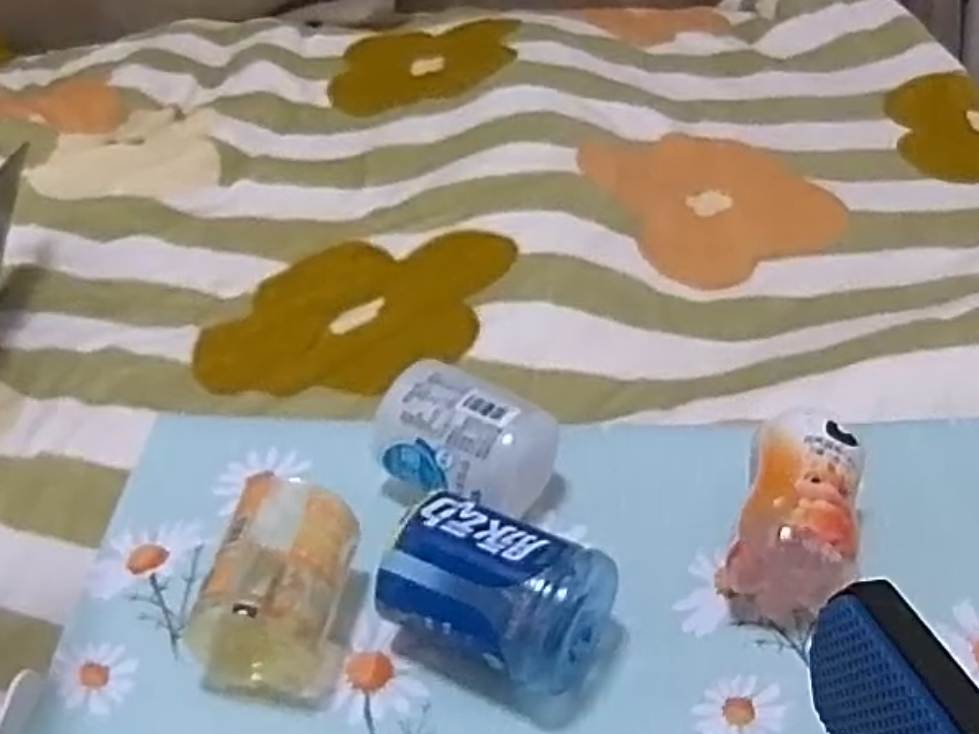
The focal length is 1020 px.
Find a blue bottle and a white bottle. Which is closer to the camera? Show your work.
Blue bottle: pixel (495, 588), depth ≈ 39.0 cm
White bottle: pixel (459, 432), depth ≈ 46.9 cm
Comparison: 39.0 < 46.9
Closer: blue bottle
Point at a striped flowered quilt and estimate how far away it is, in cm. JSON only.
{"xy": [759, 202], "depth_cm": 104.4}
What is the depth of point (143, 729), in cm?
40.5
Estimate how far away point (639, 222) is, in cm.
101.2
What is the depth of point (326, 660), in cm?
43.2
